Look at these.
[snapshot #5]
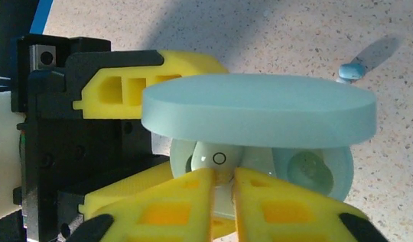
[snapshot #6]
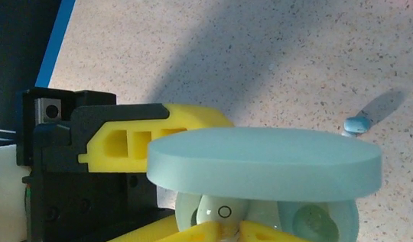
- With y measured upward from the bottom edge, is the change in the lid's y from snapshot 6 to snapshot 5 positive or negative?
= positive
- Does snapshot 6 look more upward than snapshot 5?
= yes
